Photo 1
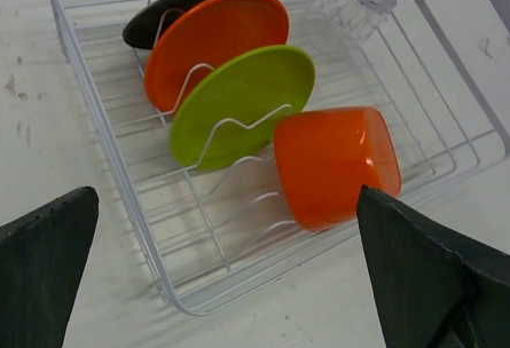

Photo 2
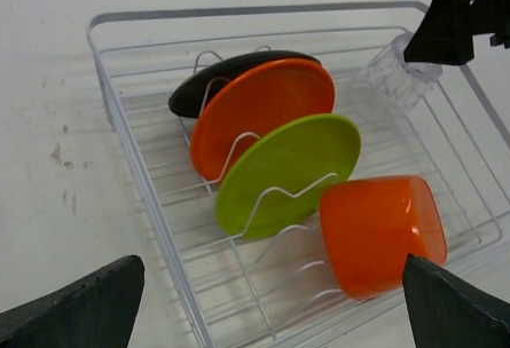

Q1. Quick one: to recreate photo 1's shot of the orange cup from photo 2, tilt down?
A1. Yes

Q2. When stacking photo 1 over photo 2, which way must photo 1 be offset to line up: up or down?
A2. Down

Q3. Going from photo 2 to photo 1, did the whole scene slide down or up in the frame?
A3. Up

